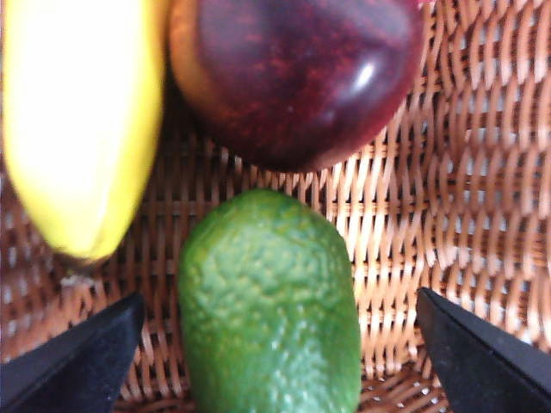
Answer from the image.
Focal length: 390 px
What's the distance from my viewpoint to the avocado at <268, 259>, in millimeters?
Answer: 96 mm
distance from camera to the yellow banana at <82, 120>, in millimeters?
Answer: 98 mm
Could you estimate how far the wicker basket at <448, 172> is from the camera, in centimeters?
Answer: 14.8 cm
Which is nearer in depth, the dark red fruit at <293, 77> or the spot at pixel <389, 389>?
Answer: The dark red fruit at <293, 77>
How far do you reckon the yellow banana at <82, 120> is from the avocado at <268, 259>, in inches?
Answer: 2.3 in
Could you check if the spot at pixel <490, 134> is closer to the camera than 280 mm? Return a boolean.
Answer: True
